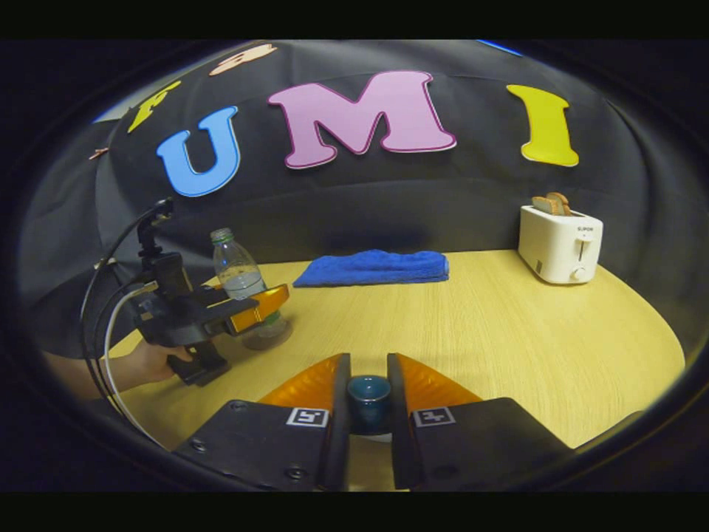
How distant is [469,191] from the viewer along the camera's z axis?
0.490 meters

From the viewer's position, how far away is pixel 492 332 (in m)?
0.300

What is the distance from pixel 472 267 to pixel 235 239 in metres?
0.699

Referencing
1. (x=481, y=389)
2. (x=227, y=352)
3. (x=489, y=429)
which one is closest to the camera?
(x=489, y=429)

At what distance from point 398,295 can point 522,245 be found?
1.226 ft

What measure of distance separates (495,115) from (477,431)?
609mm

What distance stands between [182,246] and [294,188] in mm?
458

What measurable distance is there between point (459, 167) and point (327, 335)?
0.488 meters

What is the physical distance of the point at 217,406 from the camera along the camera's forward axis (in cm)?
23.5

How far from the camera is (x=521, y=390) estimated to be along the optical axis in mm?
186

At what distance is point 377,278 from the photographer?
1.723 feet

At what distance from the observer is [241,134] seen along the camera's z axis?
1.569ft

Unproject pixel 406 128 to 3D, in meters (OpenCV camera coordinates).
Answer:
(0.109, -0.342, 0.428)

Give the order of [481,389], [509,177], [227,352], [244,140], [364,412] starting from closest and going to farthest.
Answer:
[364,412], [481,389], [227,352], [509,177], [244,140]

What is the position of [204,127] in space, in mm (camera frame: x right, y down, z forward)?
(-437, -453, 463)

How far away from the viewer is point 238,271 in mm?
295

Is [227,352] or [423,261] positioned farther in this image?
[423,261]

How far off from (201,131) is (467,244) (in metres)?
0.845

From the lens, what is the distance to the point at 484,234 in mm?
552

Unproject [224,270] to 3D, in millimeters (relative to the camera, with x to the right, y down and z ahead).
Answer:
(-178, 5, 290)

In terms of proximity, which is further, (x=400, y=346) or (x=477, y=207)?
(x=477, y=207)

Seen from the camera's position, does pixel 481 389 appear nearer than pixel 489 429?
No

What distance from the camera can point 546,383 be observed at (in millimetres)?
179
